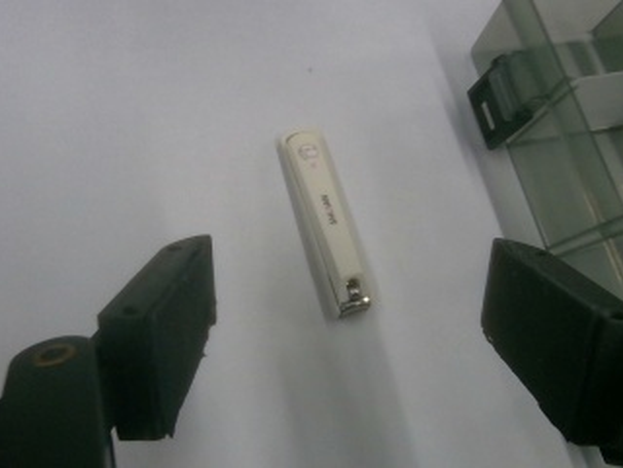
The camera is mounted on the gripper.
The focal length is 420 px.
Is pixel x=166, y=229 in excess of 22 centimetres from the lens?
No
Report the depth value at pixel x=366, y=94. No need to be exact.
17 centimetres
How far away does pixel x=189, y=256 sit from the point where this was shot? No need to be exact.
9 centimetres
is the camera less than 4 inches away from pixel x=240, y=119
No
